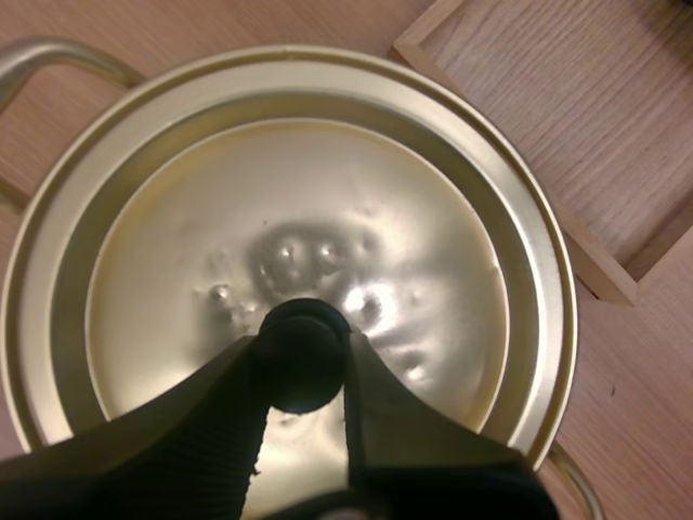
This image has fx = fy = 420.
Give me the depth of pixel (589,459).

I'd say 21.9 cm.

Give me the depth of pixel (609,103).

I'd say 20.3 cm.

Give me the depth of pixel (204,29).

I'd say 19.0 cm.

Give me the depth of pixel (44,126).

I'd say 18.4 cm.

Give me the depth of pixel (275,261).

I'd say 14.9 cm.

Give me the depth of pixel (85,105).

I'd say 18.6 cm.

